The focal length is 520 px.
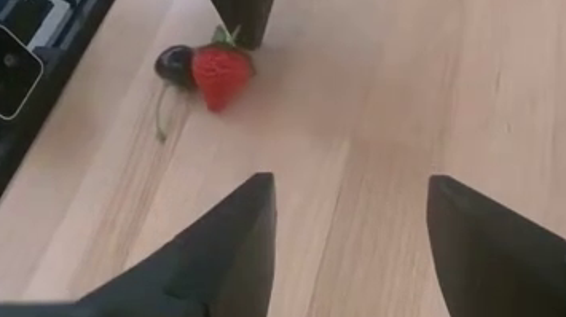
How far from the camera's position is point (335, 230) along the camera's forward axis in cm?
24.6

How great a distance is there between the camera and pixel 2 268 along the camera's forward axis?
27.9cm

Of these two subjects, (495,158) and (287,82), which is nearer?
(495,158)

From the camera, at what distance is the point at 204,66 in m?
0.282

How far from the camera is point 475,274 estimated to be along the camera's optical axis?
0.083 m

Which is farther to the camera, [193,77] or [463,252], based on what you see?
[193,77]

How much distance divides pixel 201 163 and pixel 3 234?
0.115 m

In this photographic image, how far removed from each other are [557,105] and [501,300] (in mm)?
206

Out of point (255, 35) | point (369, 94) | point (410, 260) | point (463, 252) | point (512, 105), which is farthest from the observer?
point (255, 35)

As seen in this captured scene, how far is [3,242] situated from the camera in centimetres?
28.6

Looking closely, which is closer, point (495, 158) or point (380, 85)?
point (495, 158)

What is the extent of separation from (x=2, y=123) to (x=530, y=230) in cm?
30.2

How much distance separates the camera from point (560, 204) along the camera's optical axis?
0.226 m

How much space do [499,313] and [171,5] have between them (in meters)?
0.313

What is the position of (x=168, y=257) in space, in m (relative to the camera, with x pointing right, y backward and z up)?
(-0.015, -0.069, -0.013)

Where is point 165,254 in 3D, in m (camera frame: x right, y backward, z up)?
(-0.016, -0.070, -0.013)

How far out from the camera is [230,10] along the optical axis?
0.933 feet

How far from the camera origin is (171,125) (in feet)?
0.973

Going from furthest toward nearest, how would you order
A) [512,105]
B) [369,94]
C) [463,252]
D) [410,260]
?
1. [369,94]
2. [512,105]
3. [410,260]
4. [463,252]

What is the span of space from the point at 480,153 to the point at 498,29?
0.257 ft

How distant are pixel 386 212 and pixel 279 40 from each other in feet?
0.413

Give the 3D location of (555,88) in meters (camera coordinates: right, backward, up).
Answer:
(0.138, -0.251, 0.035)

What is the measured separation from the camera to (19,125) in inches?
12.19
